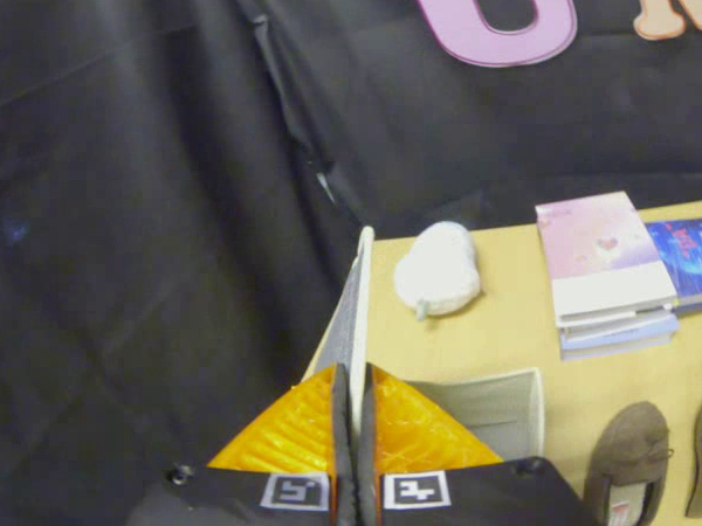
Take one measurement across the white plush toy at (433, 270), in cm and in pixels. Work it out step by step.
Real size ≈ 13.4 cm
Opposite edges: (393, 280), (476, 260)
Apparent size = √((476 - 393)² + (280 - 260)²) = 85 px
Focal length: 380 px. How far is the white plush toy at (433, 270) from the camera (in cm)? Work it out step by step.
Depth = focal length × real size / apparent size = 380 × 13.4 / 85 = 59.9 cm
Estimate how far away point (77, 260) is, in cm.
40.9
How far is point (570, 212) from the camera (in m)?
0.557
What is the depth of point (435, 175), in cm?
86.7
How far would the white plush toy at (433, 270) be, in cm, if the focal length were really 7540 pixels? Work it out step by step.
Depth = focal length × real size / apparent size = 7540 × 13.4 / 85 = 1188.7 cm
